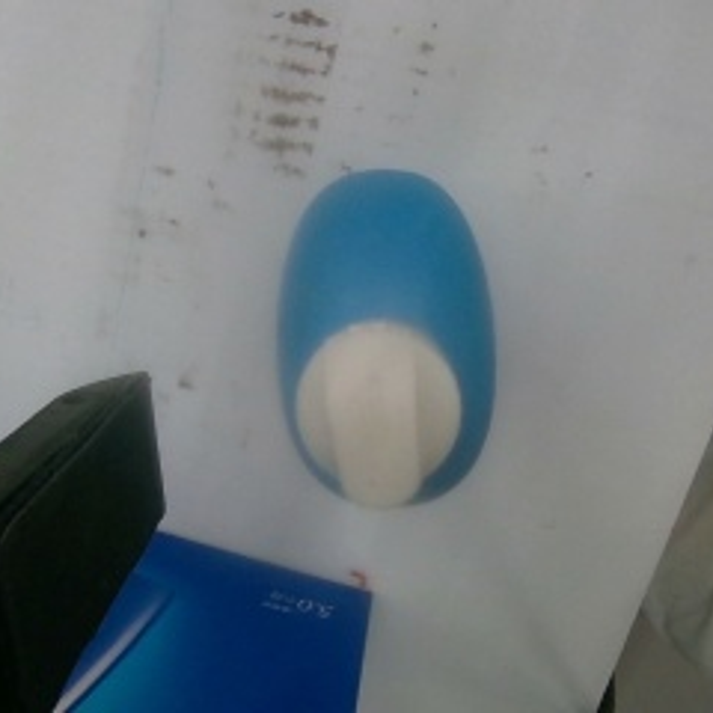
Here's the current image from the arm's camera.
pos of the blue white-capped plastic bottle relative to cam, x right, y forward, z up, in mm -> (2, 129, 5)
